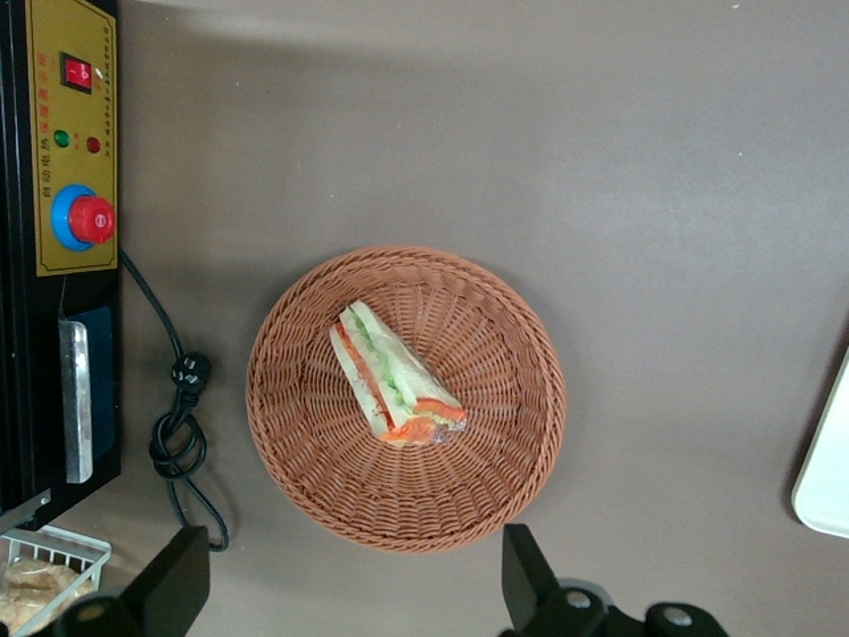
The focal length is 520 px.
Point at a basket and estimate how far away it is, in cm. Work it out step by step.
Location: (529, 400)
Edge pixels: (247, 400), (564, 400)
Size in the image = 564 - 247 = 317 px
Real size ≈ 29.4 cm
Depth = focal length · real size / size in the image = 520 · 29.4 / 317 = 48.2 cm
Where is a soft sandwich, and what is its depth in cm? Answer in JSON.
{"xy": [391, 374], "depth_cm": 43.5}
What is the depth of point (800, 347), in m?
0.480
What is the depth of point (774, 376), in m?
0.487
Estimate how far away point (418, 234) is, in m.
0.501
